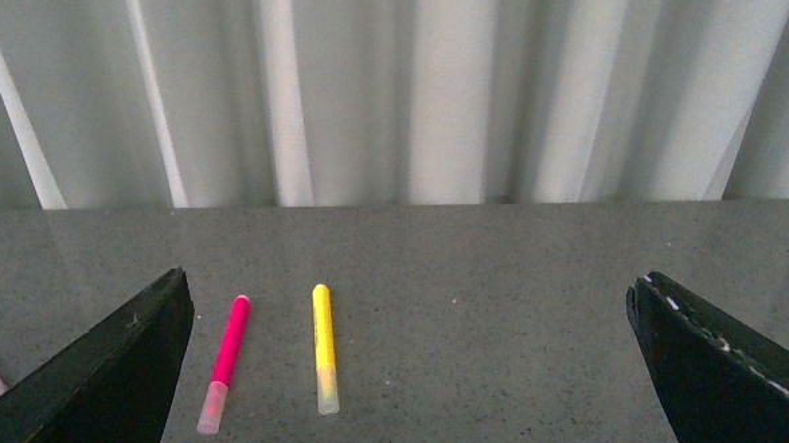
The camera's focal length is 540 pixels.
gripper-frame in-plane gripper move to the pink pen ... 11.8 cm to the left, 28.6 cm down
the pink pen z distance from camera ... 42.6 cm
